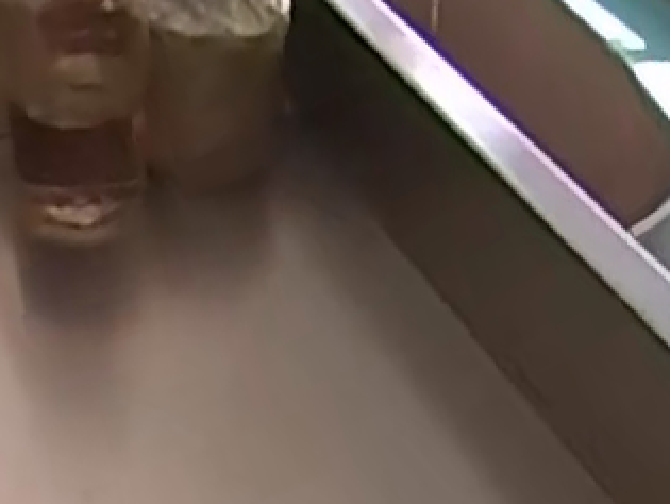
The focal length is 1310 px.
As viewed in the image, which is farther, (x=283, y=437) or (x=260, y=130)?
(x=260, y=130)

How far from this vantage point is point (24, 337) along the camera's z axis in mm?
729

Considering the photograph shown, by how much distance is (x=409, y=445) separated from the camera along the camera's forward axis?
636 millimetres

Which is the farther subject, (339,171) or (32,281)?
(339,171)

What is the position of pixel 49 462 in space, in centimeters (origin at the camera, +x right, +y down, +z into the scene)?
(-14.6, 10.8, 66.0)

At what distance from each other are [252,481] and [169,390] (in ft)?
0.27

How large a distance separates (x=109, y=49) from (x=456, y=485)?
33.9 centimetres

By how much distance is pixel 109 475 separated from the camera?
0.65m

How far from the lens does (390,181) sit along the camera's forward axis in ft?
2.73

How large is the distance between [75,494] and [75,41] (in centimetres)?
27.8

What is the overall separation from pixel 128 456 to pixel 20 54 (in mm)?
269

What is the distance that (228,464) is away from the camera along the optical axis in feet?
2.13

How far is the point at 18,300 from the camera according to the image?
2.443 feet

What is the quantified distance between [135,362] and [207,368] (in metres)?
0.04

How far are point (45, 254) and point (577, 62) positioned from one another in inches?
31.34

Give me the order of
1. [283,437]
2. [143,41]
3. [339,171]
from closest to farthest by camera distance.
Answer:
1. [283,437]
2. [143,41]
3. [339,171]

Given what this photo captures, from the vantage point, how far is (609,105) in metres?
1.35

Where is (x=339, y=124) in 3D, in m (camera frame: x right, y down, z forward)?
(0.002, -0.081, 0.834)

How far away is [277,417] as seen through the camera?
0.66 m

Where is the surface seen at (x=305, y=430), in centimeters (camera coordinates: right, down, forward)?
(-1.5, 8.9, 65.3)

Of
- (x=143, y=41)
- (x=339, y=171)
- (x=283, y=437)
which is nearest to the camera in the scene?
(x=283, y=437)

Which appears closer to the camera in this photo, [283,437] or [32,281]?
[283,437]

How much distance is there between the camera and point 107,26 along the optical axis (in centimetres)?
75.5
